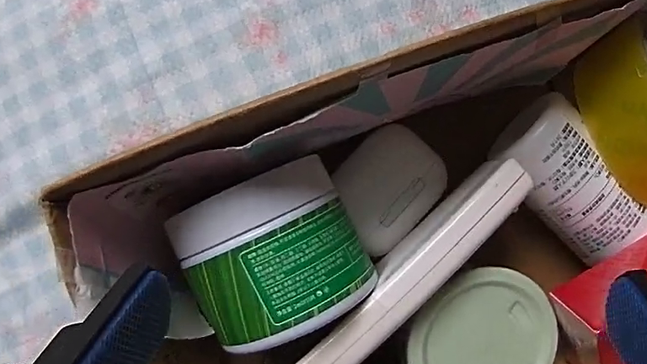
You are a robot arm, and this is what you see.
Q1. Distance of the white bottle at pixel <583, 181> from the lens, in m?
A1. Around 0.195 metres.

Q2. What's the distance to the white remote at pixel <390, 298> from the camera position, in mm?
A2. It's about 160 millimetres away.

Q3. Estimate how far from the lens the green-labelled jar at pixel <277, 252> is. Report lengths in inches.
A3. Depth: 5.6 inches.

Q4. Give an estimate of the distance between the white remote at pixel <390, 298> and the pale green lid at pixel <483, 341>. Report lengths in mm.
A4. The distance is about 45 millimetres.

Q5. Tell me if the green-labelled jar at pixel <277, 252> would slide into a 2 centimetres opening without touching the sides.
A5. no

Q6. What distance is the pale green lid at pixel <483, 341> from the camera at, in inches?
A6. It's about 7.1 inches away.

